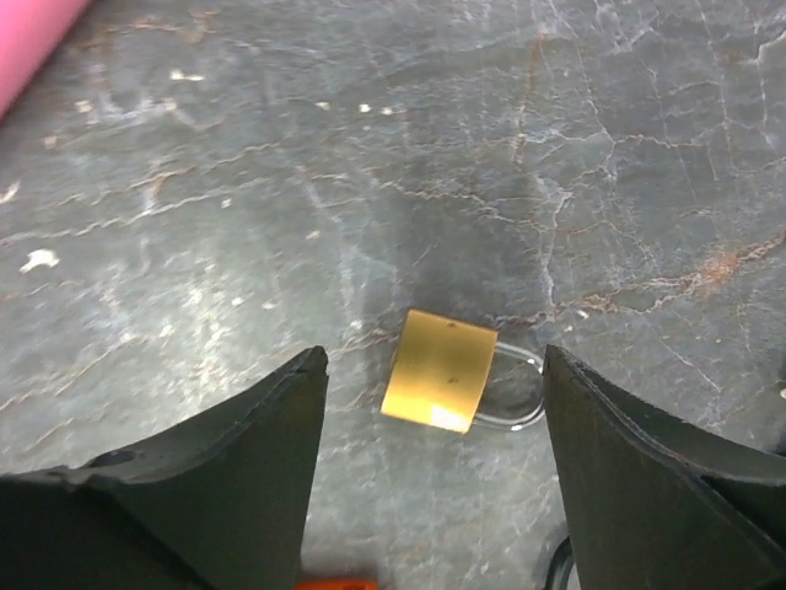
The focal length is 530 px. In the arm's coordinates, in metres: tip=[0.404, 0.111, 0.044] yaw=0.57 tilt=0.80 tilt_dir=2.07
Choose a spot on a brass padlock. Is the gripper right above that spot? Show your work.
Brass padlock: at (447, 347)
Spot straight below the gripper: (431, 343)
Offset right in the image: about 0.005 m
Offset up in the image: about -0.001 m
Image right, in the arm's axes = (cos(yaw), sin(yaw)) = (cos(0.57), sin(0.57)) = (0.842, 0.540)
Image up, in the arm's axes = (-sin(yaw), cos(yaw)) = (-0.540, 0.842)
Move = offset right * image right + offset up * image up = 0.005 * (0.842, 0.540) + (-0.001) * (-0.540, 0.842) = (0.005, 0.002) m
Target = tip + move = (0.404, 0.111) + (0.005, 0.002) = (0.409, 0.113) m
Distance to move = sqrt(0.005^2 + 0.002^2) = 0.005 m
Lined up (within 0.02 m)? 0.005 < 0.02, so yes
